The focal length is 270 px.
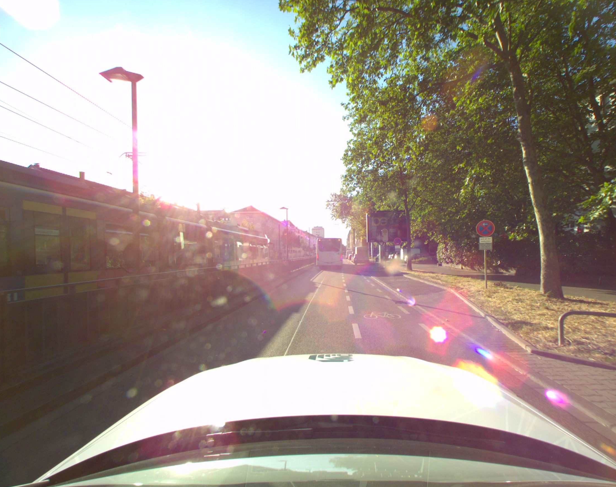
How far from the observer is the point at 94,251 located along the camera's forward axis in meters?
7.15

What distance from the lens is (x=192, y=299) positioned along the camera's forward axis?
6414 mm

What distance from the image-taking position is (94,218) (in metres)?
7.14

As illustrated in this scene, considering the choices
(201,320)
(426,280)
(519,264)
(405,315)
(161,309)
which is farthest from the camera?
(519,264)

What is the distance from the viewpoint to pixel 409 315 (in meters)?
6.29

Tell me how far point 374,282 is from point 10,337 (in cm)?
1307

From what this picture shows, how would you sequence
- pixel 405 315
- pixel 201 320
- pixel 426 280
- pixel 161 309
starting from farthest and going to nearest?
pixel 426 280 > pixel 405 315 > pixel 201 320 > pixel 161 309

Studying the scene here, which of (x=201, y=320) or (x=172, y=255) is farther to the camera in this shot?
(x=172, y=255)

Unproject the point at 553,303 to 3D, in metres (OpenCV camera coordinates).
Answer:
(6.30, 1.51, 6.37)

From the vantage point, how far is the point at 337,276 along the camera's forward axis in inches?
729

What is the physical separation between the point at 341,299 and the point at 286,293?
8.17 ft

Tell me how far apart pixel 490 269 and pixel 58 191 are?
72.3 feet

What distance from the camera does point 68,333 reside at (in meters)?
3.61

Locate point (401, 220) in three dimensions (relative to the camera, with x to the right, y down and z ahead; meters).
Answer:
(8.71, -2.11, 24.17)

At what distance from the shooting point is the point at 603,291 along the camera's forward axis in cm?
912

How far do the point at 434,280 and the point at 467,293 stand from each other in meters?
5.25

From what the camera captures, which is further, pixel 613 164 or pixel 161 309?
pixel 613 164

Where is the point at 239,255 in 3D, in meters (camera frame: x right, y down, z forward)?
(-4.12, 0.74, 16.86)

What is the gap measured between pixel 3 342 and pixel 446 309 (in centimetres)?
771

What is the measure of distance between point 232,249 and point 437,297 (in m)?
11.3

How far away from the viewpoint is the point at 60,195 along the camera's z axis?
21.0 feet

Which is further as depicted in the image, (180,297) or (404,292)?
(404,292)

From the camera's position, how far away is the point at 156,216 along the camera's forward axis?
965 centimetres
